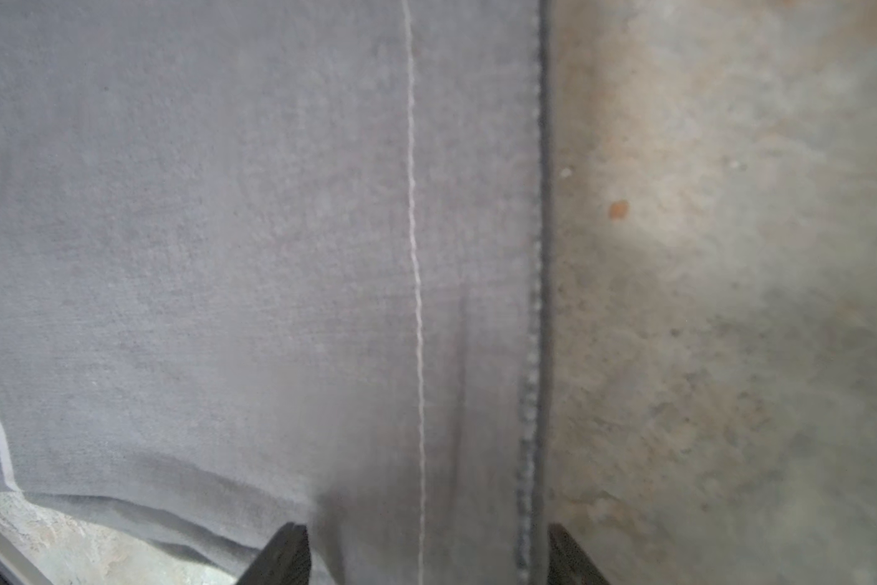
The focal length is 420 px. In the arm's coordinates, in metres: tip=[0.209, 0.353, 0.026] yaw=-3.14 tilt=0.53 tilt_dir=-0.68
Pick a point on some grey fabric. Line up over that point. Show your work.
Grey fabric: pixel (164, 64)
Spot straight below the gripper: (449, 497)
Gap right in the picture ≈ -0.062 m
Gap up in the picture ≈ 0.098 m
Picture right, in the arm's axes = (cos(yaw), sin(yaw)) = (cos(-3.14), sin(-3.14)) = (-1.000, -0.002)
Picture up, in the arm's axes = (-sin(yaw), cos(yaw)) = (0.002, -1.000)
Move = gap right × picture right + gap up × picture up = -0.062 × (-1.000, -0.002) + 0.098 × (0.002, -1.000) = (0.062, -0.098) m
Target = tip + move = (0.209, 0.353) + (0.062, -0.098) = (0.271, 0.255) m
Distance to move = √(0.062² + (-0.098)²) = 0.116 m
Lined up before moving (within 0.02 m)? 0.116 ≥ 0.02, so no
